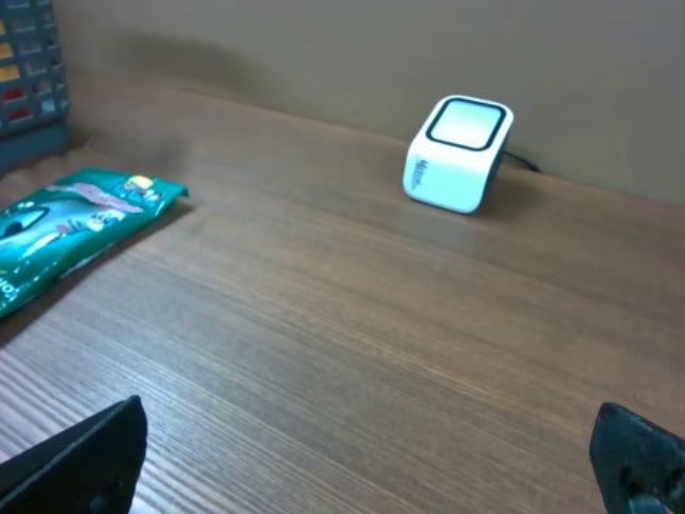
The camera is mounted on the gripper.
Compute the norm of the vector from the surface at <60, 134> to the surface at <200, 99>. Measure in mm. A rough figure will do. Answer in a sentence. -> A string stretched from the surface at <60, 134> to the surface at <200, 99> would measure 230 mm.
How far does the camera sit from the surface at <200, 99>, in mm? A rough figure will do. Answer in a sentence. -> The estimated depth of the surface at <200, 99> from the camera is 775 mm.
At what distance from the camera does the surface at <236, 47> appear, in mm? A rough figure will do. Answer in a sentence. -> The distance from the camera to the surface at <236, 47> comes out to 725 mm.
